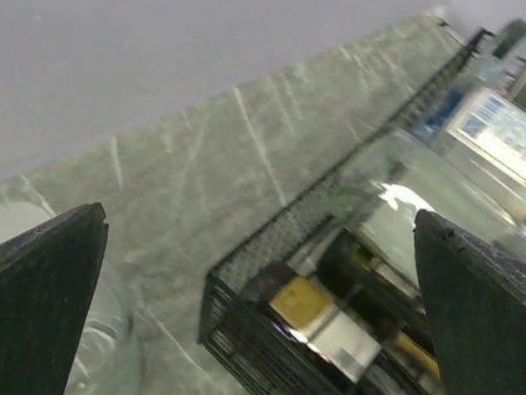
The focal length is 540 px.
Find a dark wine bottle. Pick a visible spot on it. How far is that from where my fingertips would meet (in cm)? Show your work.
Where the fingertips would meet: at (258, 220), depth ≈ 14.9 cm
Dark wine bottle: at (323, 334), depth ≈ 38.0 cm
Forward = object depth - fingertip depth = 38.0 - 14.9 = 23.1 cm
Right of the fingertips ≈ 3.7 cm
Down from the fingertips ≈ 10.8 cm
Distance = √(forward² + right² + down²) = √(23.1² + 3.7² + 10.8²) = 25.8 cm
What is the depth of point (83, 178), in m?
0.51
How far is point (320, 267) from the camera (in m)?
0.45
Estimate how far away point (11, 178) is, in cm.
50.0
